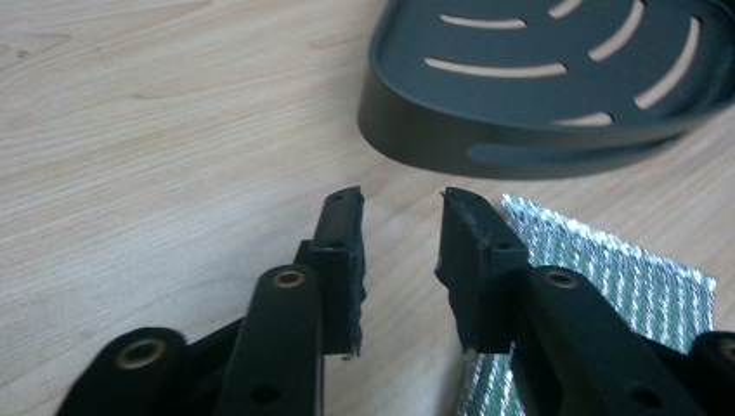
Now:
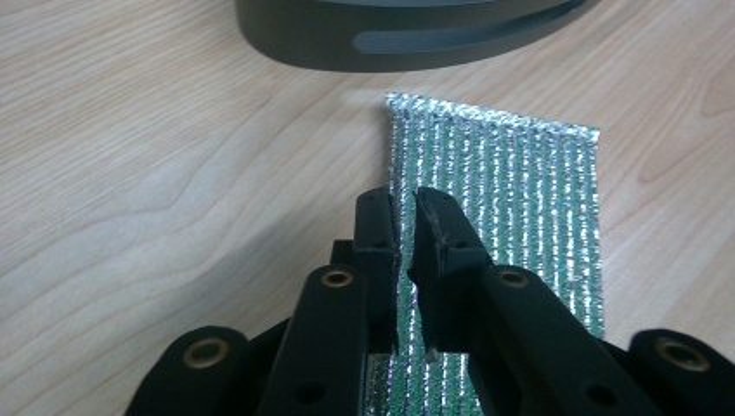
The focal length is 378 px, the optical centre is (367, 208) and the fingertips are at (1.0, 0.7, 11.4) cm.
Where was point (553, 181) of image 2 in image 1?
[665, 318]
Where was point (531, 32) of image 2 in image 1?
[621, 159]
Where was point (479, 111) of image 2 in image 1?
[588, 230]
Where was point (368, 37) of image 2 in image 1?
[479, 148]
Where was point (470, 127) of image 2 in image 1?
[582, 243]
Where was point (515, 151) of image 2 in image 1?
[626, 277]
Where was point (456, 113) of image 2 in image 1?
[568, 227]
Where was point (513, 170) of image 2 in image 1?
[623, 296]
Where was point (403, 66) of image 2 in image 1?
[503, 175]
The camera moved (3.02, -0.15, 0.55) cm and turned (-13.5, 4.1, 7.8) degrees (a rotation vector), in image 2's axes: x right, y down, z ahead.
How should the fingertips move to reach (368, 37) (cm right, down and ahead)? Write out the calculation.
In image 1: (479, 148)
Lens distortion: small
Corrected for the turn = (479, 148) rotated by (13.5, -4.1, -7.8) degrees = (441, 39)
Shift in x = 441 - 368 = 73 px
Pixels from centre = 441 - 367 = 74 px
Depth = (focal length * move right - pixels from centre * move ahead) / shift = (378 * 3.02 - 74 * 0.55) / 73 = (1141.56 - 40.7) / 73 = 1100.86 / 73 = 15.1 cm
Right of the camera = (x - centre x) * depth / focal length = (368 - 367) * 15.1 / 378 = 0.0 cm
Down from the camera = (y - centre y) * depth / focal length = (37 - 208) * 15.1 / 378 = -6.8 cm
From the fingertips = (right, down, depth) - fingertips = (0.0, -6.8, 15.1) - (1.0, 0.7, 11.4) = (-1.0, -7.5, 3.7) cm
If I closed now, would that point be between the fingertips? no
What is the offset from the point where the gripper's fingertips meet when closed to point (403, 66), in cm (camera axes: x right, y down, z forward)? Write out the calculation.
In image 1: (503, 175)
Lens distortion: small
Corrected for the turn = (503, 175) rotated by (13.5, -4.1, -7.8) degrees = (468, 66)
Shift in x = 468 - 403 = 65 px
Pixels from centre = 468 - 367 = 101 px
Depth = (focal length * move right - pixels from centre * move ahead) / shift = (378 * 3.02 - 101 * 0.55) / 65 = (1141.56 - 55.55) / 65 = 1086.01 / 65 = 16.7 cm
Right of the camera = (x - centre x) * depth / focal length = (403 - 367) * 16.7 / 378 = 1.6 cm
Down from the camera = (y - centre y) * depth / focal length = (66 - 208) * 16.7 / 378 = -6.3 cm
From the fingertips = (right, down, depth) - fingertips = (1.6, -6.3, 16.7) - (1.0, 0.7, 11.4) = (0.6, -7.0, 5.3) cm
If I closed now, would that point be between the fingertips? no
